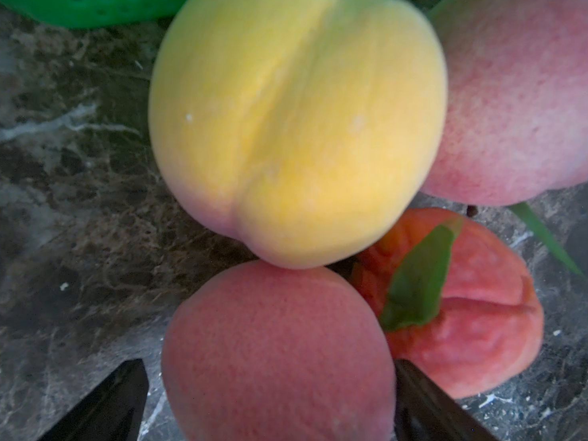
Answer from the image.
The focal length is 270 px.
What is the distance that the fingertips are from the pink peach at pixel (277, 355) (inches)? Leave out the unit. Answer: 1.3
